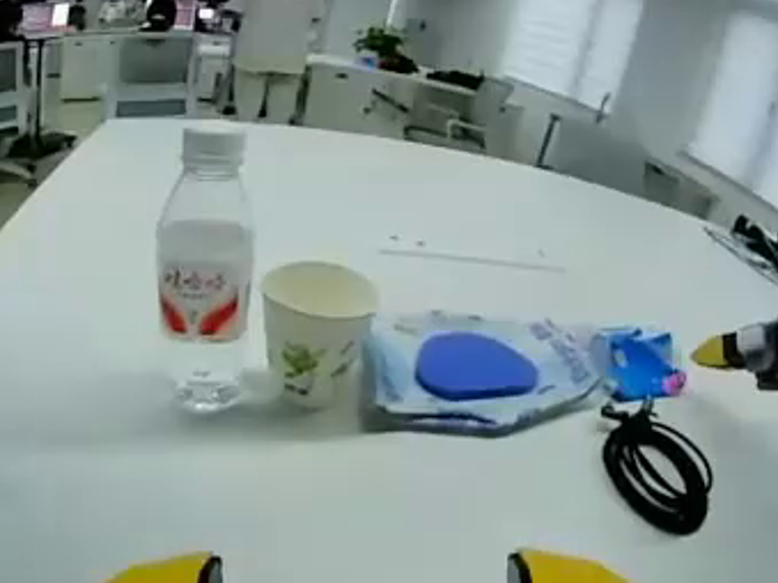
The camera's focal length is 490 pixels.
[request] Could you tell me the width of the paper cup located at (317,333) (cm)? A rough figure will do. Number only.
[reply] 6
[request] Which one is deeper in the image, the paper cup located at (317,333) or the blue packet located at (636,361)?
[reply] blue packet
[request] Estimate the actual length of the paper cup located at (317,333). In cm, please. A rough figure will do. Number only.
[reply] 10
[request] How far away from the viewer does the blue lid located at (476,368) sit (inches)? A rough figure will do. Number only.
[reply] 15
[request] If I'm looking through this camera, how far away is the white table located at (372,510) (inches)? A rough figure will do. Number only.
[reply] 11
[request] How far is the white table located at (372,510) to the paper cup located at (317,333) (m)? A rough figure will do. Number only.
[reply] 0.11
